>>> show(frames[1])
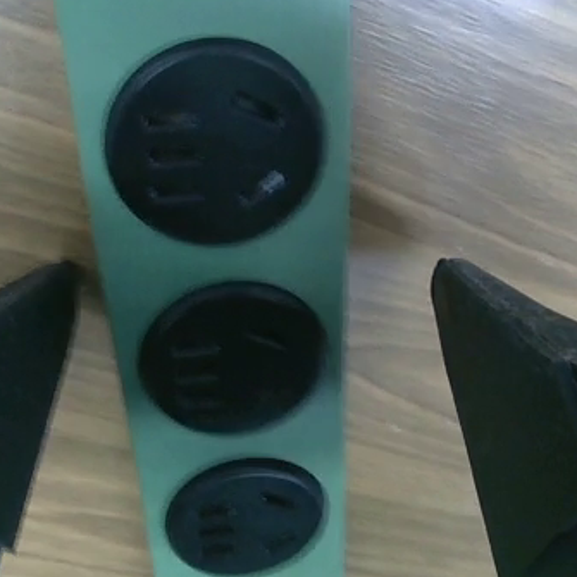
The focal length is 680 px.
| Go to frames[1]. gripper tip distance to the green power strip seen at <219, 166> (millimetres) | 43 |
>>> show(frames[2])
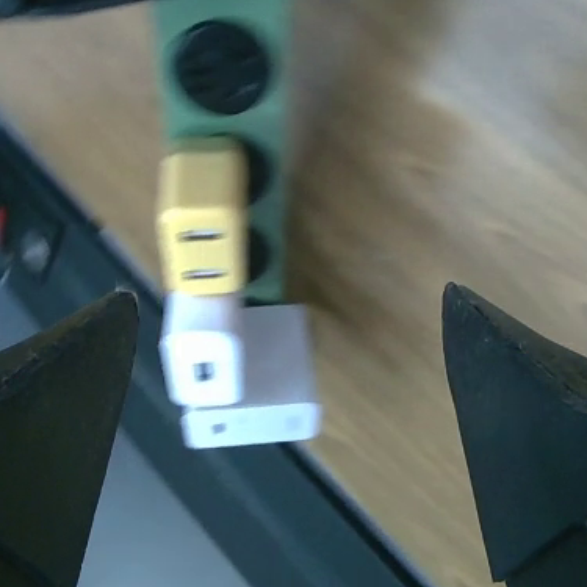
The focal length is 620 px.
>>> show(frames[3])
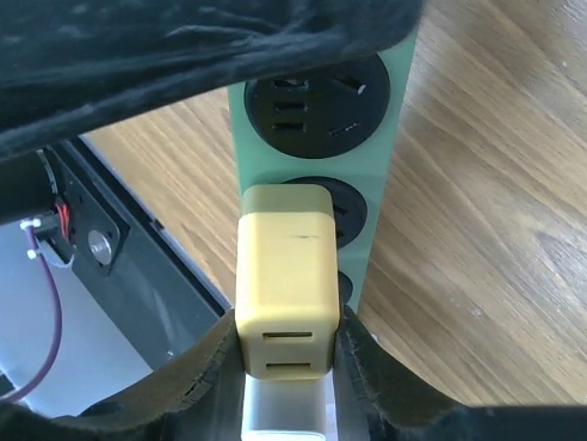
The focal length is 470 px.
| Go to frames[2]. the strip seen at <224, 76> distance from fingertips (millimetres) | 102 |
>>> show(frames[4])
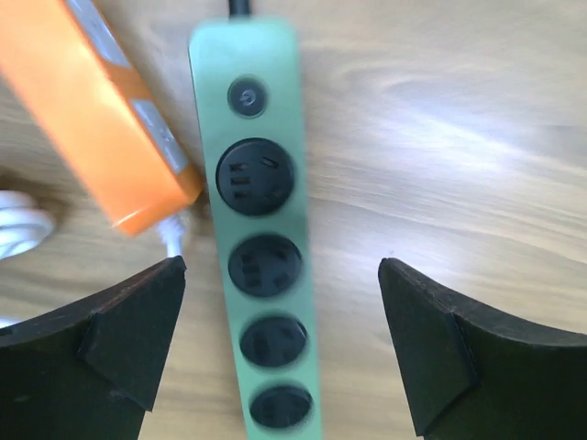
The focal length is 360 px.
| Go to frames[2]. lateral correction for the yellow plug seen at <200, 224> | left |
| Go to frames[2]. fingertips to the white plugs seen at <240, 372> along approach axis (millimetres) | 28 |
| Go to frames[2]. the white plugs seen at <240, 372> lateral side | left |
